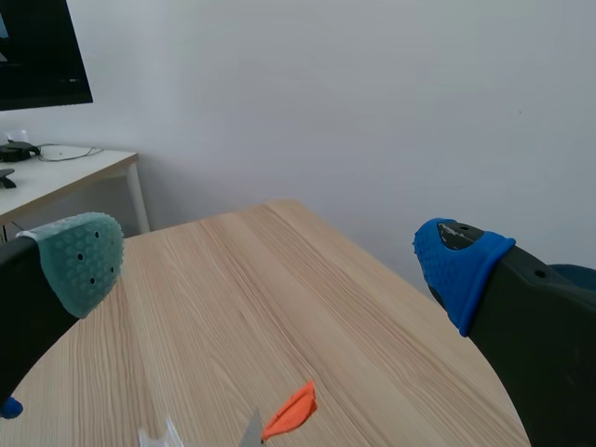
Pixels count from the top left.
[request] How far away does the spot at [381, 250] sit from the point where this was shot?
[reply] about 109.1 cm
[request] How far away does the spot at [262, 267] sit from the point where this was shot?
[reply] about 62.6 cm
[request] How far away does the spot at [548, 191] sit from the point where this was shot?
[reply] about 87.5 cm
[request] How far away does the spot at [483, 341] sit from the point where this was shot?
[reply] about 9.2 cm
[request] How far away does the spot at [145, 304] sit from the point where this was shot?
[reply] about 54.4 cm
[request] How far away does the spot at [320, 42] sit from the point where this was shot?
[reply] about 86.5 cm
